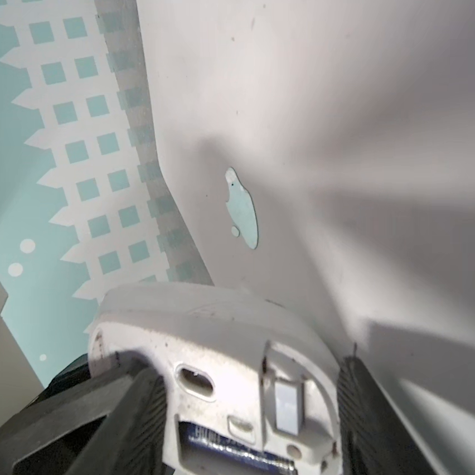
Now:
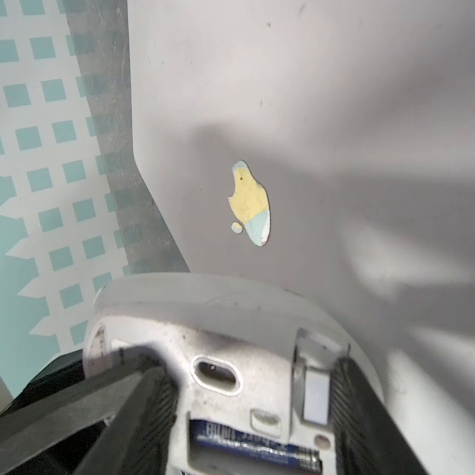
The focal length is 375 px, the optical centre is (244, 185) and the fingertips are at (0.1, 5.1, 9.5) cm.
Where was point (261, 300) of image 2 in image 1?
[237, 311]
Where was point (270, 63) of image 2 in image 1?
[238, 75]
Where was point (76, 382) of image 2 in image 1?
[84, 381]
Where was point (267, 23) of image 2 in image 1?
[232, 38]
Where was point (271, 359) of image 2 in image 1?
[241, 369]
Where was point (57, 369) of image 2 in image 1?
[76, 367]
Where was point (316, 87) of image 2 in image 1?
[273, 98]
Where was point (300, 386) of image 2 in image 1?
[270, 396]
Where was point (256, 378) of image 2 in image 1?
[229, 386]
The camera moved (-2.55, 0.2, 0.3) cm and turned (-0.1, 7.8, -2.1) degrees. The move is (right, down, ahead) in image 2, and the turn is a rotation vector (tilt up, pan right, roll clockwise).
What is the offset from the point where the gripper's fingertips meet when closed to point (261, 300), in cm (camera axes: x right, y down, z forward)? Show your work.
Same point in image 1: (237, 311)
Lens distortion: small
Corrected for the turn = (237, 311) rotated by (0.1, -7.8, 2.1) degrees = (181, 311)
Shift in x = 181 - 261 = -80 px
Pixels from centre = 181 - 244 = -63 px
Depth = (focal length * move right - pixels from centre * move ahead) / shift = (375 * (-2.55) - (-63) * 0.3) / (-80) = (-956.25 - (-18.9)) / (-80) = -937.35 / (-80) = 11.7 cm
Right of the camera ~ 0.5 cm
Down from the camera ~ 3.4 cm
From the fingertips = (right, down, depth) - fingertips = (0.5, 3.4, 11.7) - (0.1, 5.1, 9.5) = (0.4, -1.7, 2.2) cm
Would the fingertips close on that exact spot? no
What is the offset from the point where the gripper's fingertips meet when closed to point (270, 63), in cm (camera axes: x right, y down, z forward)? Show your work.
Same point in image 1: (238, 75)
Lens distortion: small
Corrected for the turn = (238, 75) rotated by (0.1, -7.8, 2.1) degrees = (191, 72)
Shift in x = 191 - 270 = -79 px
Pixels from centre = 191 - 244 = -53 px
Depth = (focal length * move right - pixels from centre * move ahead) / shift = (375 * (-2.55) - (-53) * 0.3) / (-79) = (-956.25 - (-15.9)) / (-79) = -940.35 / (-79) = 11.9 cm
Right of the camera ~ 0.8 cm
Down from the camera ~ -3.6 cm
From the fingertips = (right, down, depth) - fingertips = (0.8, -3.6, 11.9) - (0.1, 5.1, 9.5) = (0.7, -8.7, 2.4) cm
Would the fingertips close on that exact spot? no
